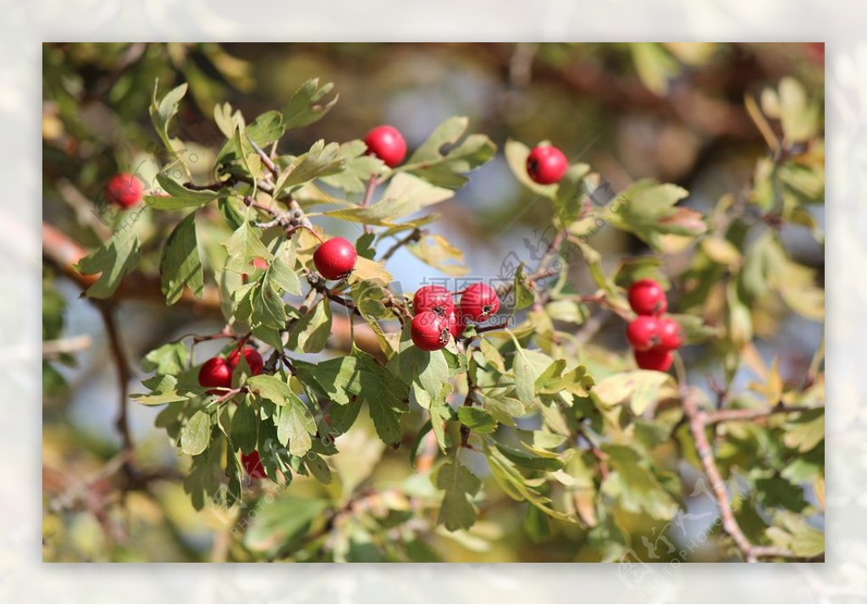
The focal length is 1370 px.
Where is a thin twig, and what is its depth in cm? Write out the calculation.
Location: (720, 484)
Endpoints: (682, 388), (756, 560)
Size in pixels = sqrt((756 - 682)^2 + (560 - 388)^2) = 187 px
Physical size ≈ 5.1 cm
Depth = focal length * physical size / size in pixels = 1370 * 5.1 / 187 = 37.4 cm
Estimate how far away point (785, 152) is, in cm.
39.5
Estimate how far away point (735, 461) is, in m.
0.379
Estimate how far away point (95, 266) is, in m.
0.308
